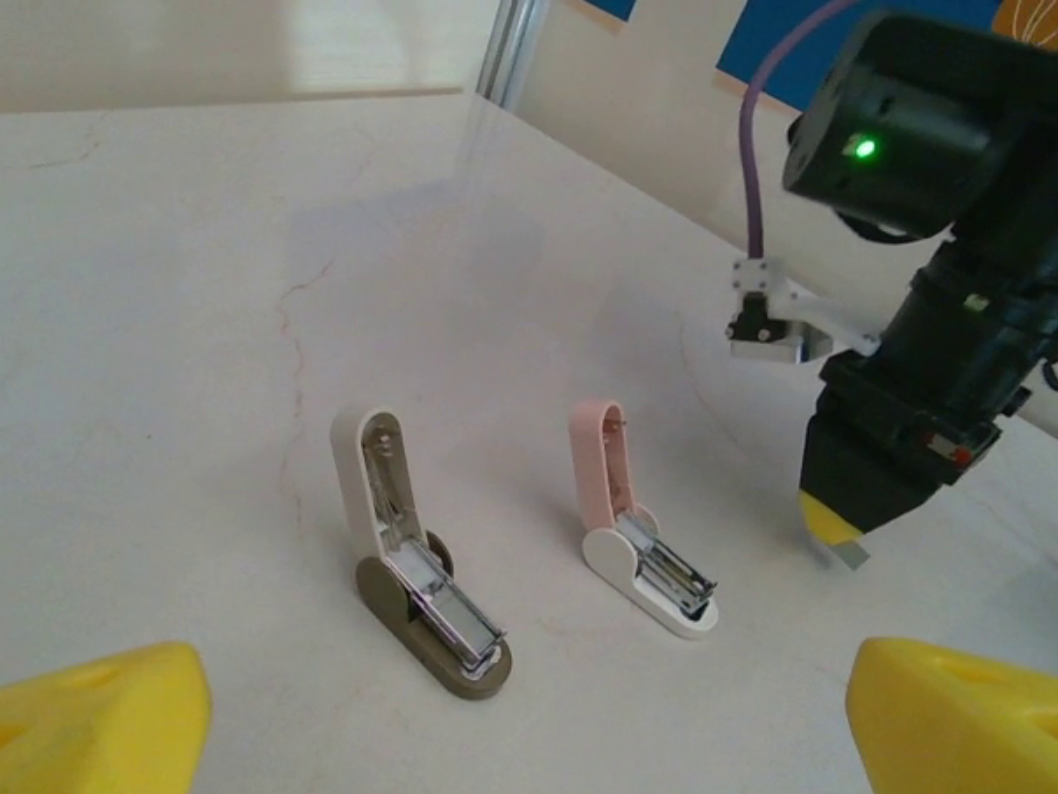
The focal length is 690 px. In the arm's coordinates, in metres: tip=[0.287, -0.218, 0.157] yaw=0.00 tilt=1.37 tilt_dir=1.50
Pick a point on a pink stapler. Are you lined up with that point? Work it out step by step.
Pink stapler: at (641, 535)
Going straight down, the gripper lands: below the picture
Error right in the picture ≈ 0.095 m
Error up in the picture ≈ 0.157 m
Picture right, in the arm's axes = (cos(yaw), sin(yaw)) = (cos(0.00), sin(0.00)) = (1.000, 0.000)
Picture up, in the arm's axes = (-sin(yaw), cos(yaw)) = (0.000, 1.000)
Move = error right × picture right + error up × picture up = 0.095 × (1.000, 0.000) + 0.157 × (0.000, 1.000) = (0.095, 0.157) m
Target = tip + move = (0.287, -0.218) + (0.095, 0.157) = (0.382, -0.061) m
Length of the move = √(0.095² + 0.157²) = 0.184 m
Lined up (within 0.02 m)? 0.184 ≥ 0.02, so no
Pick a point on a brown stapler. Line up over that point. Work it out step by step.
Brown stapler: at (421, 588)
Going straight down, the gripper lands: below the picture
Error right in the picture ≈ 0.001 m
Error up in the picture ≈ 0.106 m
Picture right, in the arm's axes = (cos(yaw), sin(yaw)) = (cos(0.00), sin(0.00)) = (1.000, 0.000)
Picture up, in the arm's axes = (-sin(yaw), cos(yaw)) = (0.000, 1.000)
Move = error right × picture right + error up × picture up = 0.001 × (1.000, 0.000) + 0.106 × (0.000, 1.000) = (0.001, 0.106) m
Target = tip + move = (0.287, -0.218) + (0.001, 0.106) = (0.288, -0.112) m
Length of the move = √(0.001² + 0.106²) = 0.106 m
Already lined up (within 0.02 m)? 0.106 ≥ 0.02, so no
